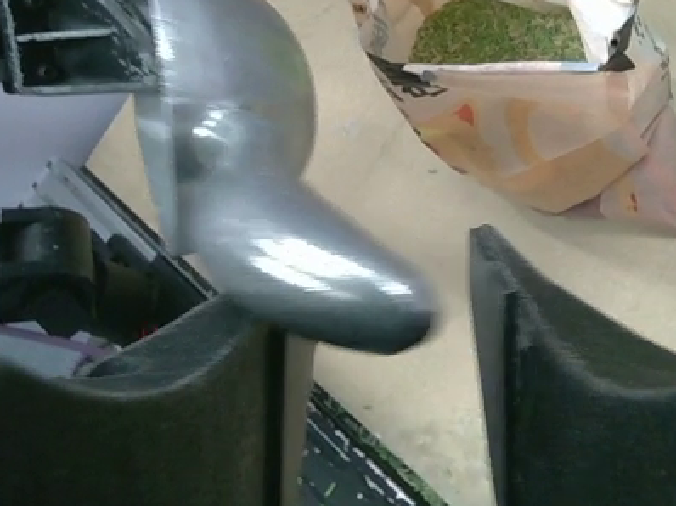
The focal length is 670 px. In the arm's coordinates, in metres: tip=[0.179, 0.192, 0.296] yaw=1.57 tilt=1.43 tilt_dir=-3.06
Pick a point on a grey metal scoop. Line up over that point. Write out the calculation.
Grey metal scoop: pixel (228, 123)
Where the gripper would land: (665, 416)
Error right in the image ~ -0.022 m
Error up in the image ~ 0.019 m
Image right, in the arm's axes = (cos(yaw), sin(yaw)) = (cos(1.57), sin(1.57)) = (0.001, 1.000)
Image up, in the arm's axes = (-sin(yaw), cos(yaw)) = (-1.000, 0.001)
Move = error right * image right + error up * image up = -0.022 * (0.001, 1.000) + 0.019 * (-1.000, 0.001) = (-0.019, -0.022) m
New position = tip + move = (0.179, 0.192) + (-0.019, -0.022) = (0.160, 0.170) m
Distance to move = sqrt((-0.019)**2 + (-0.022)**2) = 0.029 m
Lined up to begin with (within 0.02 m)? 0.029 >= 0.02, so no
